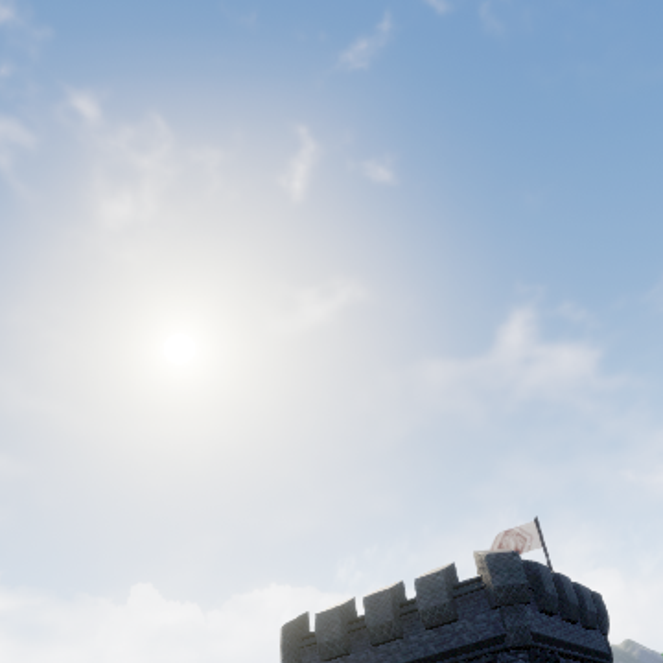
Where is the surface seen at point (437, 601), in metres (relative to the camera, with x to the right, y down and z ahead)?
(4.15, 10.33, 21.74)

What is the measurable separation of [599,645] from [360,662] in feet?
37.8

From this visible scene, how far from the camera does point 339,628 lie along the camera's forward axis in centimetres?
2388

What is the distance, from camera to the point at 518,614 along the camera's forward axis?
2032 centimetres

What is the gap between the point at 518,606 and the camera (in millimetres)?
20493

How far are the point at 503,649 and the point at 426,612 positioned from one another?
3.12 metres

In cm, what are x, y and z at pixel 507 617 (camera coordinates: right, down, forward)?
(638, 1030, 2020)

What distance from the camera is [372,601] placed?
77.1ft

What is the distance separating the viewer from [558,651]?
21797 mm

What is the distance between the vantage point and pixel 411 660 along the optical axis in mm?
21777

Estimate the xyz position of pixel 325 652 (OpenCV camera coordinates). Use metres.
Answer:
(-0.09, 13.34, 23.99)

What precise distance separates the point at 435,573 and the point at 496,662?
12.0ft

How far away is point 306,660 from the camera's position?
24796 mm

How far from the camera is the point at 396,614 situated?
2285 cm

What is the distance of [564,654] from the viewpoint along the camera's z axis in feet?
73.1
